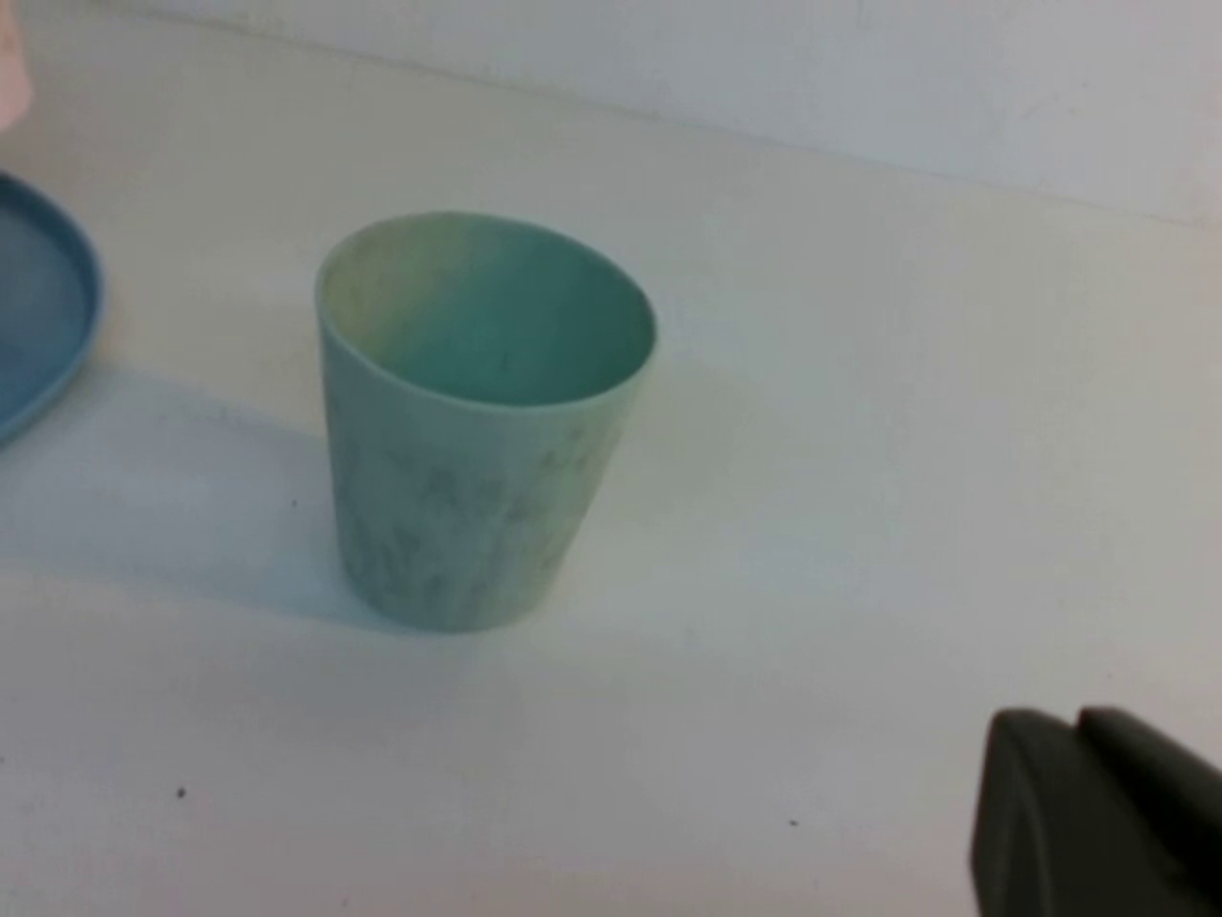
the pale green cup at (x=476, y=419) breadth: 0.071 m
camera-to-pale green cup at (x=476, y=419) distance: 0.240 m
longest side of the pale green cup at (x=476, y=419): 0.106 m
